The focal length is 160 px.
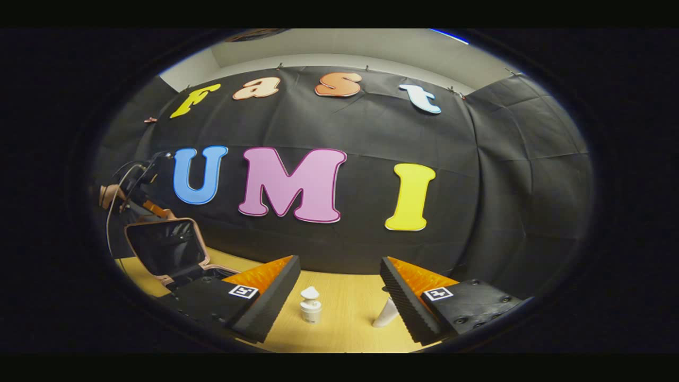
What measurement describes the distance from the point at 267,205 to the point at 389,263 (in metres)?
0.509

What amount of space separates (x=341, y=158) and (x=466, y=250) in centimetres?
76.5

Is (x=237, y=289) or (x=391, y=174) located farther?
(x=391, y=174)

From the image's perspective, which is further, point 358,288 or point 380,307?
point 358,288

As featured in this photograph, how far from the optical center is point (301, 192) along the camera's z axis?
1.722ft

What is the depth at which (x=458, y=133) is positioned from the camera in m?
0.508

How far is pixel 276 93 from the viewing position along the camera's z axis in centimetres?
47.1

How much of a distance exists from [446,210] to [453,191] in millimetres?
96

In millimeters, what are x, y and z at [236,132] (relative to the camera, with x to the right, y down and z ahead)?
(-426, -333, 486)

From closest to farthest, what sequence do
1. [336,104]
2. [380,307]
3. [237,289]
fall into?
[237,289]
[380,307]
[336,104]

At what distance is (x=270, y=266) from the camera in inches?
4.48

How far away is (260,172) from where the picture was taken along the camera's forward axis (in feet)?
1.665

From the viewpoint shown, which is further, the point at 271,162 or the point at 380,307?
the point at 271,162

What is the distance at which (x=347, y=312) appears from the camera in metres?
0.376

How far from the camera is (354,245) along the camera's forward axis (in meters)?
0.566

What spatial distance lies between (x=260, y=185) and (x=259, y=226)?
17.2 centimetres

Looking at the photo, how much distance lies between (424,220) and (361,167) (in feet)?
1.083

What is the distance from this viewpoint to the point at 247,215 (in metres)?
0.536

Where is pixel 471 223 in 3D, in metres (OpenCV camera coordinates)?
(0.646, 0.108, 0.568)

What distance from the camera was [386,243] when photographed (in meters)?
0.567

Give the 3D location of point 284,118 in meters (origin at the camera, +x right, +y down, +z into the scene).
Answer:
(-0.207, -0.363, 0.487)

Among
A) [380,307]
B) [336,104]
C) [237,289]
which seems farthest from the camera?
[336,104]

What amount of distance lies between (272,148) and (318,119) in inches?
7.92
